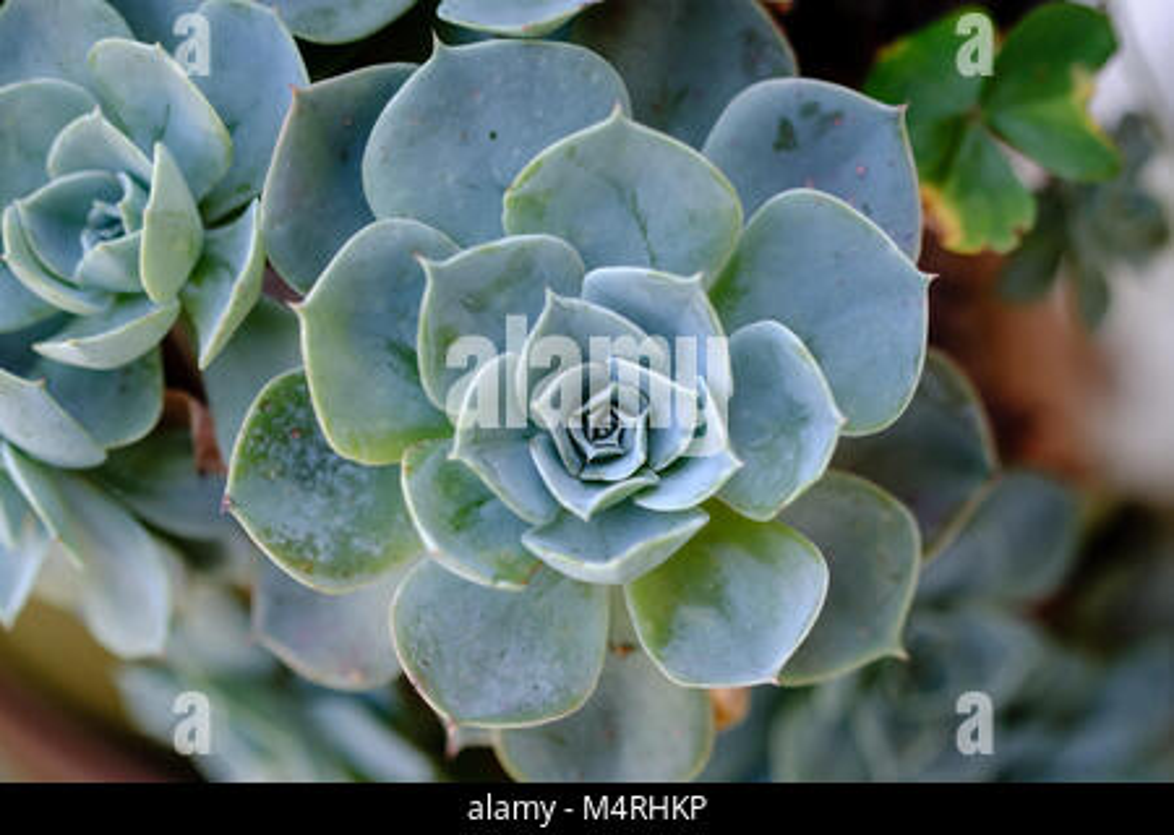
(1) How far away does the fleshy leaf at pixel x=478, y=129 sit from the point where this was shot (inches)? Roughly is fine. Digits only.
Solution: 10
(2) How far away does pixel x=136, y=147 sit from the point where this was shot (inches)? Roughly is fine. Digits only.
Solution: 11
(3) How far away does pixel x=677, y=343 sit from the point where this was shot (inches)? Roughly is fine. Digits only.
Solution: 10
(4) How far away does pixel x=30, y=1 sit from the point where this was shot (inches)? Roughly is fine. Digits only.
Solution: 11
(5) How far away does pixel x=786, y=113 sit from the point where this was shot (inches)? Roughly is fine. Digits only.
Solution: 10
(6) I'm wondering how far pixel x=786, y=113 is from the fleshy leaf at pixel x=478, y=129. Give it in inches. Roughly is fine. Digits only.
Solution: 2
